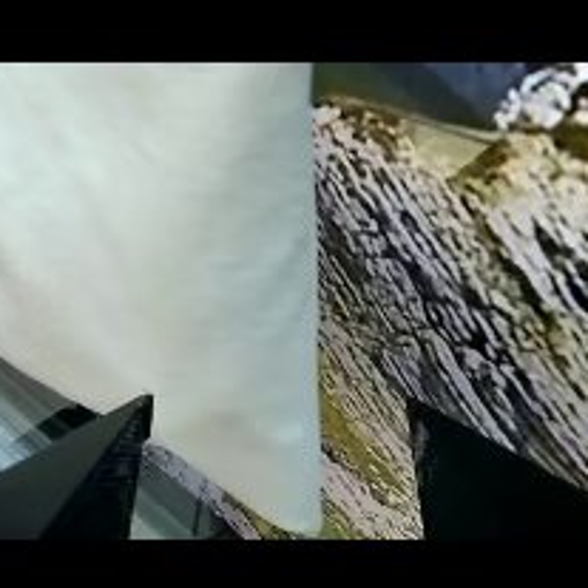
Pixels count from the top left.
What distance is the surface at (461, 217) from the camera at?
about 16.8 cm
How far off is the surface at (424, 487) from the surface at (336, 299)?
about 7.4 cm
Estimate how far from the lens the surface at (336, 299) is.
about 21.0 cm
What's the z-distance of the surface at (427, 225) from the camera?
about 17.5 cm
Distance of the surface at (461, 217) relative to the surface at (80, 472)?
about 10.9 cm
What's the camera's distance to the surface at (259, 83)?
about 17.7 cm
